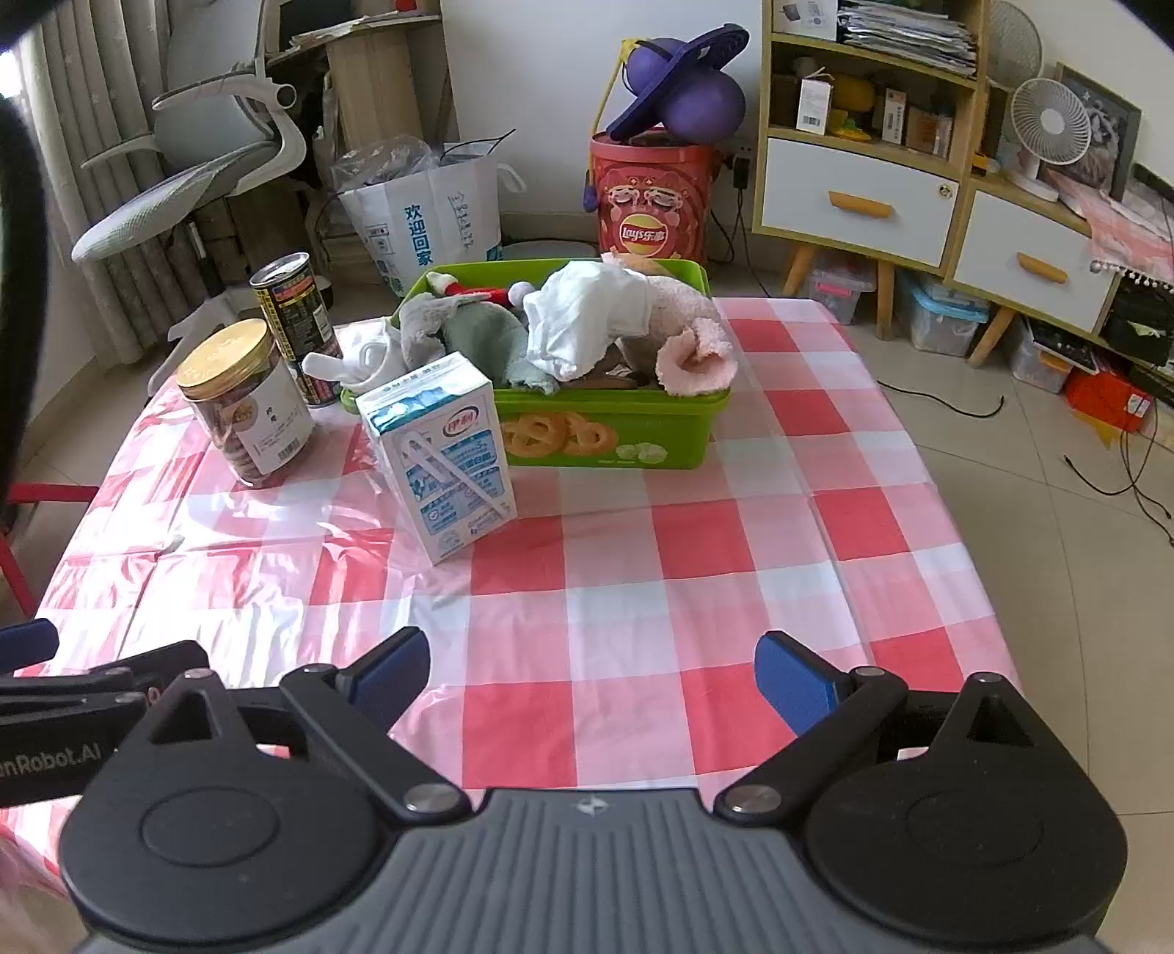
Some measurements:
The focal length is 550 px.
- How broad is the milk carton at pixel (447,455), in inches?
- Close to 2.5 in.
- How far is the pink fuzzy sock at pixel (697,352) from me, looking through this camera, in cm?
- 30.8 cm.
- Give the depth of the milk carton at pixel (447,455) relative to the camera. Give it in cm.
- The depth is 27.2 cm.
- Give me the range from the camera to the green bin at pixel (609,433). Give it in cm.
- Depth: 33.4 cm.
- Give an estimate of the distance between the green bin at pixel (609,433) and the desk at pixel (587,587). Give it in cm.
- 9.7 cm or so.
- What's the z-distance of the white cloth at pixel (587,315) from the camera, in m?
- Depth: 0.278 m.
